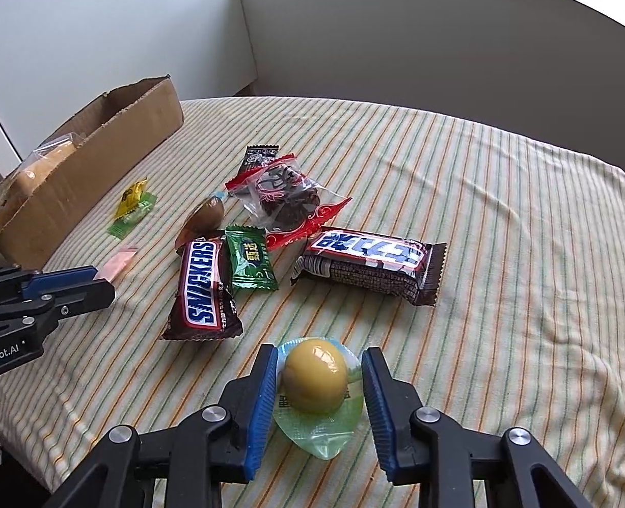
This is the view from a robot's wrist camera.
Locate a brown chocolate bar with one point.
(204, 291)

What depth would a depth sensor at the camera report for the green candy wrapper located at (250, 259) (cm)?
Looks like 17.2 centimetres.

